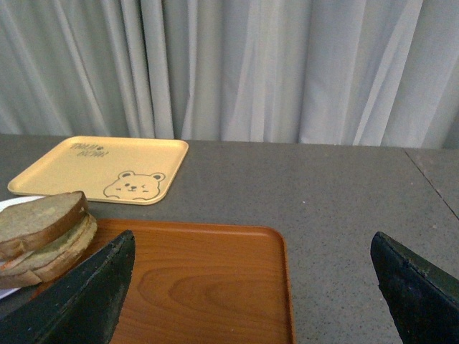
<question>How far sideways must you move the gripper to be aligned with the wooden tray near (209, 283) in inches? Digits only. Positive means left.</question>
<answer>1.3</answer>
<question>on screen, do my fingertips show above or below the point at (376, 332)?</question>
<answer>above</answer>
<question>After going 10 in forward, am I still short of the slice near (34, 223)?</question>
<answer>no</answer>
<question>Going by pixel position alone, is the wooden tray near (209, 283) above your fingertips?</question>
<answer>no</answer>
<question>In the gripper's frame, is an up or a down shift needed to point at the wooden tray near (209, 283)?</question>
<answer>down</answer>
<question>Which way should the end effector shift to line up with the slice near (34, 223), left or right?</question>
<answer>left</answer>
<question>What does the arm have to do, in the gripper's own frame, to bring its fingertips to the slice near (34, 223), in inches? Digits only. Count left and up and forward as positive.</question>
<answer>[9.2, -5.6, 7.0]</answer>
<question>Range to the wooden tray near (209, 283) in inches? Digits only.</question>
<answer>14.1</answer>
